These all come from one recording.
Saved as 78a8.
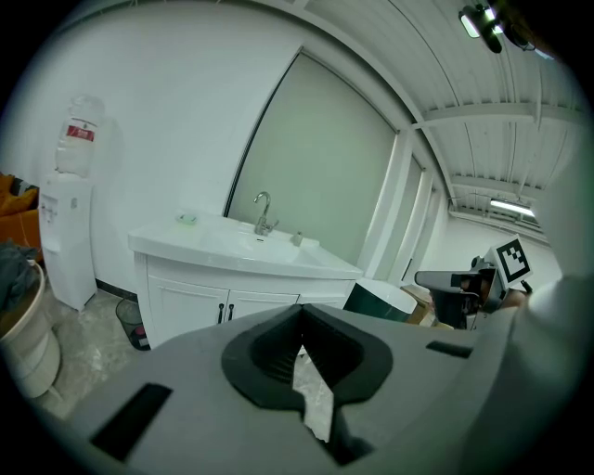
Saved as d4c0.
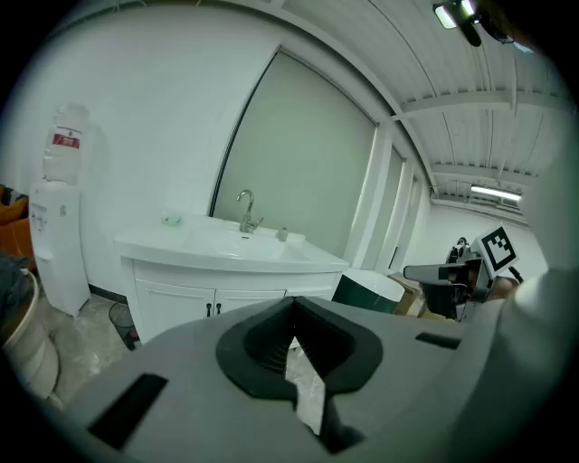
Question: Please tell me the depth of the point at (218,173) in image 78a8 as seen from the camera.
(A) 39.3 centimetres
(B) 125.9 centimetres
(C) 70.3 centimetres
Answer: C

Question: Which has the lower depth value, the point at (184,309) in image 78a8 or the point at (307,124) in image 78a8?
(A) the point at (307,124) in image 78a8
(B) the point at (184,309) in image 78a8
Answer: B

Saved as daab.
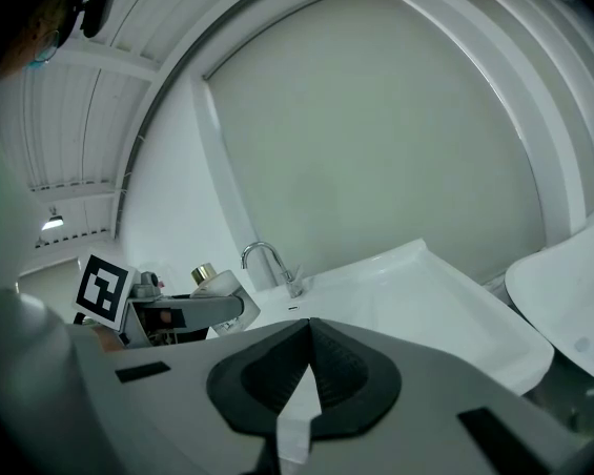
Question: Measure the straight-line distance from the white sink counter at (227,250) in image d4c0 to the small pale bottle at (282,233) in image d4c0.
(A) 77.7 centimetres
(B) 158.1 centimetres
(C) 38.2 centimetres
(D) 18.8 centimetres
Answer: C

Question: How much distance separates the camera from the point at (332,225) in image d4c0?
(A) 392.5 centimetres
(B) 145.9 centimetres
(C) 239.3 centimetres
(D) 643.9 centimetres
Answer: B

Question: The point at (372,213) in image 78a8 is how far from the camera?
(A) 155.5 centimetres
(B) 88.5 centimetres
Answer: A

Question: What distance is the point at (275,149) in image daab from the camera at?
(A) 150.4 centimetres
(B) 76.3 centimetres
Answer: B

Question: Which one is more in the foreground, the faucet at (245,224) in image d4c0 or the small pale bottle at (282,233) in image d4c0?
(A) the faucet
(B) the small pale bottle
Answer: A

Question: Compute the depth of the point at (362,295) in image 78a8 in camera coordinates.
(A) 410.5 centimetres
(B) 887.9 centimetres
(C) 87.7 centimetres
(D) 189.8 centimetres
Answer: C

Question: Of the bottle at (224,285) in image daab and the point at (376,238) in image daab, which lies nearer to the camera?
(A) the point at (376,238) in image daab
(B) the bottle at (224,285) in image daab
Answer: B

